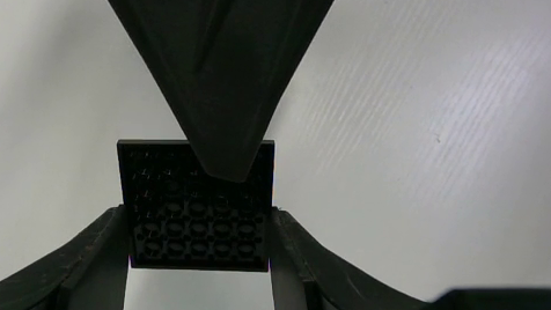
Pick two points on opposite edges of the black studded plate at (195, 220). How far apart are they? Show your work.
Actual size: about 4.7 cm
Opposite edges: (125, 204), (270, 206)
Size in the image = sqrt((270 - 125)^2 + (206 - 204)^2) = 145 px
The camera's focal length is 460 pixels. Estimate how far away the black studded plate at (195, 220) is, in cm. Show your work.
Depth = focal length * actual size / size in the image = 460 * 4.7 / 145 = 14.9 cm
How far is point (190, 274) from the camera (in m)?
0.31
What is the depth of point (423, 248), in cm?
30.2
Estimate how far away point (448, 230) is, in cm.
30.0
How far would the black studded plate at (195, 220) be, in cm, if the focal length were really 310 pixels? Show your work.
Depth = focal length * actual size / size in the image = 310 * 4.7 / 145 = 10.0 cm
